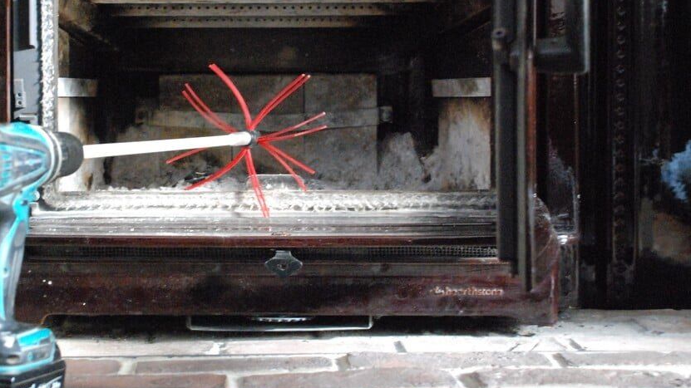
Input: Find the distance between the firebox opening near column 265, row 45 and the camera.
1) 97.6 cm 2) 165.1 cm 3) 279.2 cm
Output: 2
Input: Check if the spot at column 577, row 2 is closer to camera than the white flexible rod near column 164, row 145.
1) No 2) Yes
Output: 2
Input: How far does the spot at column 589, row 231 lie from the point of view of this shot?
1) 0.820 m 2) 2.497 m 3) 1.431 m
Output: 3
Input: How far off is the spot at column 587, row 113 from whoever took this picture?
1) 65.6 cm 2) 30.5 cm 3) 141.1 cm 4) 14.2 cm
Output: 3
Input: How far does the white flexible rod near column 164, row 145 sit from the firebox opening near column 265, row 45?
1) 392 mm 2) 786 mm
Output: 1
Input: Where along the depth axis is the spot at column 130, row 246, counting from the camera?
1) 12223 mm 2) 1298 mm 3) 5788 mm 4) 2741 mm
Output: 2
